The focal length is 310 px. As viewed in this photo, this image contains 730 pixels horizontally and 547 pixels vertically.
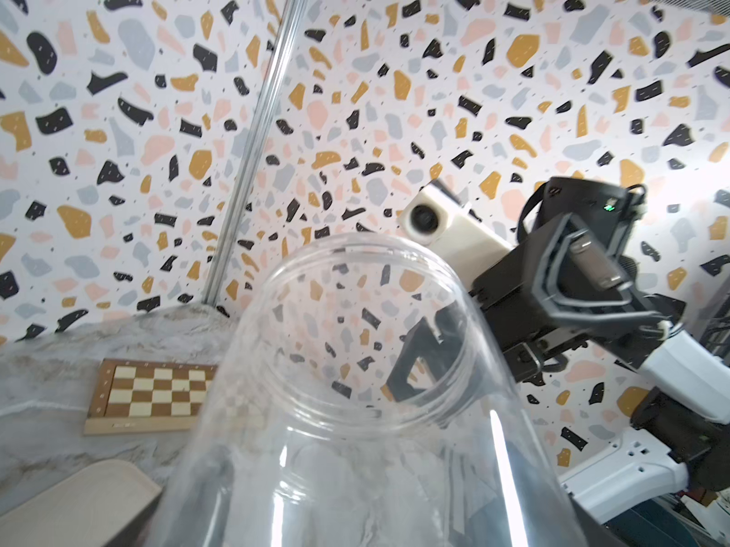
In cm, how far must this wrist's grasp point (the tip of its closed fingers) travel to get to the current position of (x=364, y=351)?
3.5

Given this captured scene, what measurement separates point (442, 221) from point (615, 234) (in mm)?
131

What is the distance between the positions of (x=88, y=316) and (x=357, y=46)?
76.5 cm

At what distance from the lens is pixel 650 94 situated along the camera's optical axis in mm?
571

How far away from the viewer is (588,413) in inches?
24.11

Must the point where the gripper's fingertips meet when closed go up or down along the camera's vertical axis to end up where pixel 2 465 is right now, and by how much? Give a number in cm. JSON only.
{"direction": "down", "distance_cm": 14.2}

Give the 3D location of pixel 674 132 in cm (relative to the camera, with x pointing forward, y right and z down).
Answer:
(56.4, 56.1, -24.0)

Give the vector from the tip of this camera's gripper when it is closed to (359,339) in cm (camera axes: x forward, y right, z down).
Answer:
(2.4, -0.2, -3.0)

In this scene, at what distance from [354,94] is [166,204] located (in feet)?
1.527

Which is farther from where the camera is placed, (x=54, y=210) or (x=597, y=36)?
(x=597, y=36)

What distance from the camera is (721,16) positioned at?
0.539 meters

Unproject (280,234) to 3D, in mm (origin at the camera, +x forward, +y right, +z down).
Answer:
(794, -218, -93)

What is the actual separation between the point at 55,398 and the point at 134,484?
17.7 centimetres

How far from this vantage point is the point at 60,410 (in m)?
0.405

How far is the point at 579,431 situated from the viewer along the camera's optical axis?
0.619 metres

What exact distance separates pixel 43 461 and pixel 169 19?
0.614 m

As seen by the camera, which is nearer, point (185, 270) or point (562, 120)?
point (562, 120)

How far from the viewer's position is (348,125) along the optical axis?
724 millimetres

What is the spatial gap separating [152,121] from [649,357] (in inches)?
29.70

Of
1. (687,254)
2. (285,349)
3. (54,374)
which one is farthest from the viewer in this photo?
(687,254)

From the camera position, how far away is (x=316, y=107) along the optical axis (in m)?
0.742

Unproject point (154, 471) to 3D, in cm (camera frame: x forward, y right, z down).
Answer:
(38.6, -27.1, 23.9)

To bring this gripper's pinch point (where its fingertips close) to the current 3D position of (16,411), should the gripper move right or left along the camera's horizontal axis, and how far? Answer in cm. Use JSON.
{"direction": "left", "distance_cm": 44.3}

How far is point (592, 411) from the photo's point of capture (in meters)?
0.610

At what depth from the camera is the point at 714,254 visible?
0.558m

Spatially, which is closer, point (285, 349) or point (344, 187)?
point (285, 349)

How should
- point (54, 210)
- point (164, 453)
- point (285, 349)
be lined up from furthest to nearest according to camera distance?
point (54, 210) > point (164, 453) > point (285, 349)
